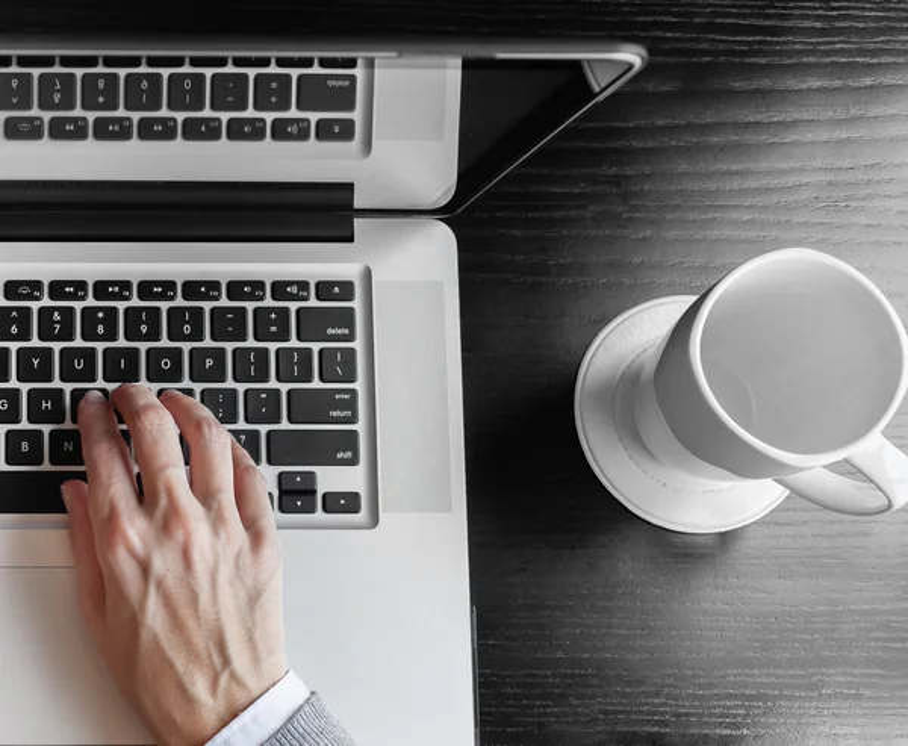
The camera depth at the white saucer is 69.9 centimetres.
The camera depth at the keyboard key at 312,448 is 68.4 centimetres.
The camera depth at the spot at pixel 503,530 is 70.6 centimetres.
